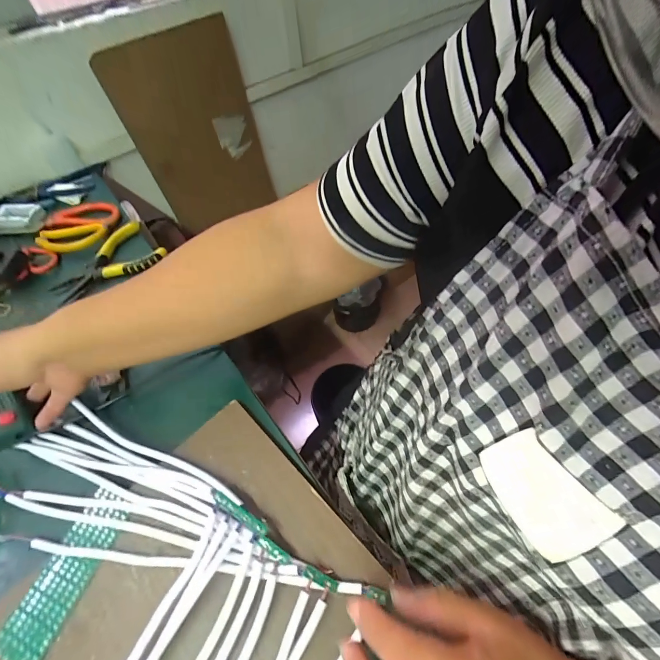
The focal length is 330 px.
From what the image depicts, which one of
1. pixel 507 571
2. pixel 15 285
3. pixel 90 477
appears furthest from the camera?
pixel 15 285

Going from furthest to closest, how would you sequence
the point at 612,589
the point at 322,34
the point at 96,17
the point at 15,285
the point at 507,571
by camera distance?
1. the point at 322,34
2. the point at 96,17
3. the point at 15,285
4. the point at 507,571
5. the point at 612,589

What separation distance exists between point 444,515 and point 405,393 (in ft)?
0.301

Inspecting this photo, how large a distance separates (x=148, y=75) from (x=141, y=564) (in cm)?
70.3

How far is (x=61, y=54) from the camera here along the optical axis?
0.466 meters

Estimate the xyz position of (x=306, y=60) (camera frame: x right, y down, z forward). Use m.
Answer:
(-0.043, -0.493, 0.607)

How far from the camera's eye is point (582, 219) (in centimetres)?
14.1

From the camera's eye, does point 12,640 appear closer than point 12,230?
Yes

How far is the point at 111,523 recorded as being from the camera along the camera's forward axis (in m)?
0.270

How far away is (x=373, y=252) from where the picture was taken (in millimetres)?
238

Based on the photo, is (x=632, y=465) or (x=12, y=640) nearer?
(x=632, y=465)

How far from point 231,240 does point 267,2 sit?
15.52 inches

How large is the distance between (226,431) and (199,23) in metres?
0.581

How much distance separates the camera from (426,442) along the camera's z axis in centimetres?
21.8

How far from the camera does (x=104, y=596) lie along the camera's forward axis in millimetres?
245

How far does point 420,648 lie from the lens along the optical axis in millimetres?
170

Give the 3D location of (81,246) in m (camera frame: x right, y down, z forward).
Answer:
(-0.354, -0.118, 0.473)

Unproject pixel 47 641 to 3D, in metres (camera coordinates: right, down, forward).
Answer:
(-0.197, 0.217, 0.232)

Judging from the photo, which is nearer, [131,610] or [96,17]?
[131,610]

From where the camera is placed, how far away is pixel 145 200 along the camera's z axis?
67.9cm

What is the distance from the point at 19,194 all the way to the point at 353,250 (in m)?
0.628

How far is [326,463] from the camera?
0.407 m

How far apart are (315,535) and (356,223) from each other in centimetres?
23.4
